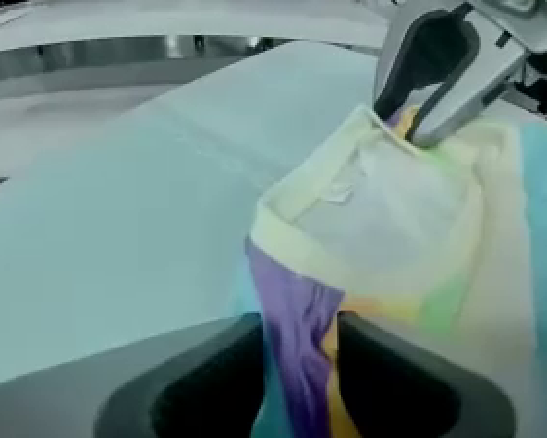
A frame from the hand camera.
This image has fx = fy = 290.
> I want to know how far the spot at pixel column 318, row 4 is from the camera.
a) 141.5 inches
b) 29.8 inches
c) 308.3 inches
d) 64.9 inches
b
> Looking at this photo, is the spot at pixel column 131, row 76 or the spot at pixel column 289, row 341 farther from where the picture was taken?
a) the spot at pixel column 289, row 341
b) the spot at pixel column 131, row 76
b
> Report the point-to-point distance between the spot at pixel column 131, row 76 and the spot at pixel column 244, row 224.
a) 104.7 inches
b) 31.5 inches
c) 57.4 inches
c
> What's the distance from my viewpoint to the spot at pixel column 244, row 224?
a) 5.4 inches
b) 10.4 inches
c) 2.8 inches
a
> Which is closer to the camera if you compare the spot at pixel column 331, row 185 and the spot at pixel column 283, row 250?
a) the spot at pixel column 283, row 250
b) the spot at pixel column 331, row 185
a
> What depth does the camera see the spot at pixel column 49, row 203 at?
a) 0.8 inches
b) 5.9 inches
c) 1.6 inches
d) 3.1 inches
b
> Can you measure the spot at pixel column 289, row 341 to the spot at pixel column 283, row 250?
a) 1.4 inches
b) 2.8 inches
c) 0.7 inches
a
